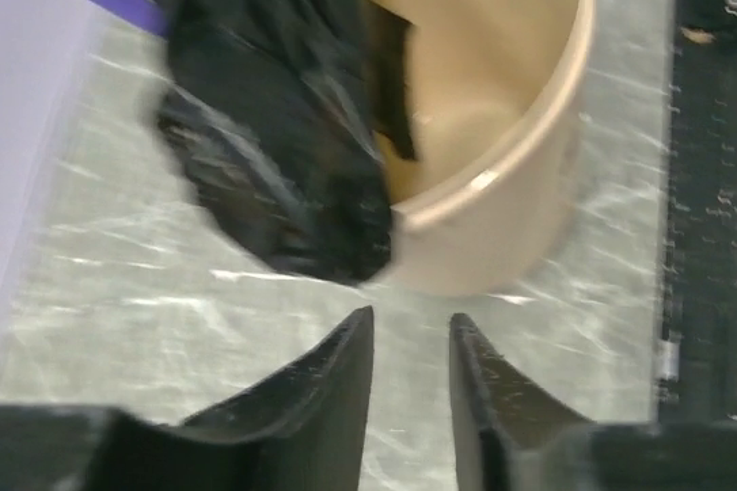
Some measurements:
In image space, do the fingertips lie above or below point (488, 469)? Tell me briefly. In the image, the fingertips are above point (488, 469).
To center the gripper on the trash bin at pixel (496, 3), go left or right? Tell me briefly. In this image, the trash bin at pixel (496, 3) sits on the gripper's right.
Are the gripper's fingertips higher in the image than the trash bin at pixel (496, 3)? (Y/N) N.
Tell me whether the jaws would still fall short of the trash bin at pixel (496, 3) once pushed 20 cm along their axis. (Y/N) Y
